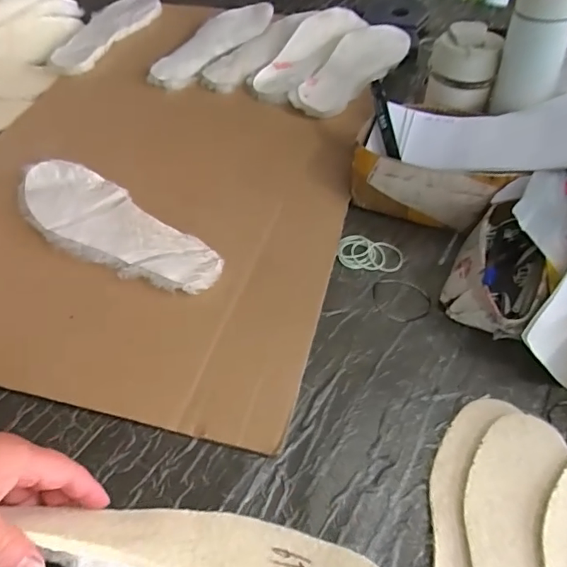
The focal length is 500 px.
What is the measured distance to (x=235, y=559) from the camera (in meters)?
0.327

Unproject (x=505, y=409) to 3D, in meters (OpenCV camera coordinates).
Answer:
(0.194, 0.111, 0.434)

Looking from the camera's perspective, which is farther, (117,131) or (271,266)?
(117,131)

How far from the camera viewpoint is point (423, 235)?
23.31 inches

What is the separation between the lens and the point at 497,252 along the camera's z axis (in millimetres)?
512

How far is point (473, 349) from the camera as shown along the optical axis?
0.487 meters

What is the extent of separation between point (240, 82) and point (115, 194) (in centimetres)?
29.7

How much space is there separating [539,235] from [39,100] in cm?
71.8

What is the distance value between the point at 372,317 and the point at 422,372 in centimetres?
7.6

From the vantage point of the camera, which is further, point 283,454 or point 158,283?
point 158,283

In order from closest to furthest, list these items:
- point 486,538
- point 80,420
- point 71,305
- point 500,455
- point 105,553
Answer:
1. point 105,553
2. point 486,538
3. point 500,455
4. point 80,420
5. point 71,305

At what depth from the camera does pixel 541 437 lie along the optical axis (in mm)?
412

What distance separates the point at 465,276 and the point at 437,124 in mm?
217

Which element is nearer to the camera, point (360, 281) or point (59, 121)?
point (360, 281)

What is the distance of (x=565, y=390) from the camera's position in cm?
45.4

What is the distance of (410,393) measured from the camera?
17.98 inches

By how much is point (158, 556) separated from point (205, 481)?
110 mm

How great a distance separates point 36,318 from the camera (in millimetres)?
504

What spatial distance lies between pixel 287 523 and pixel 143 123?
65.1cm

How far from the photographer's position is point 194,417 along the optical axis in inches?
17.31

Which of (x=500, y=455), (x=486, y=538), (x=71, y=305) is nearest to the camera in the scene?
(x=486, y=538)

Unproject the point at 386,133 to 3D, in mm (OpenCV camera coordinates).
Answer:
(122, -179, 589)

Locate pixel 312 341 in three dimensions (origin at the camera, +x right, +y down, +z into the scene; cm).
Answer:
(2.9, 5.8, 49.4)
